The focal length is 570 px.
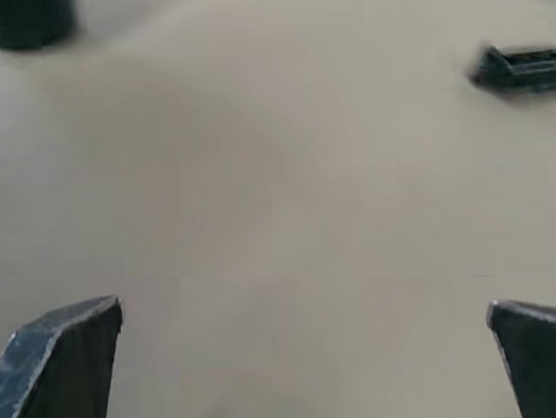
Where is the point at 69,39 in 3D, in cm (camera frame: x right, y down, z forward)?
(-10.1, -8.2, 27.8)

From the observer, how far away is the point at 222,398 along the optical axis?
0.14 metres

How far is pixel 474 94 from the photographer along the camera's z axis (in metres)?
0.25

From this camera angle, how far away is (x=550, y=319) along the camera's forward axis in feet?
0.28

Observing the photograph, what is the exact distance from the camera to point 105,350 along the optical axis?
95mm

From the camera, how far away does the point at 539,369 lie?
0.09 meters

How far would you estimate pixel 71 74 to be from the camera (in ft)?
0.84

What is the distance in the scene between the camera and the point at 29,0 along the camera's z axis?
266 mm

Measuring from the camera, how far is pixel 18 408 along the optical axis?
0.06 metres

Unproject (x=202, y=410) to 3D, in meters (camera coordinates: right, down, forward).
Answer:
(-0.019, 0.049, 0.134)

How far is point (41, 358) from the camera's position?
69 millimetres

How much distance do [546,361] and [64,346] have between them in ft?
0.23

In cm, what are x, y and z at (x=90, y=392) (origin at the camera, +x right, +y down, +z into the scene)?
(-2.8, 2.8, 8.3)
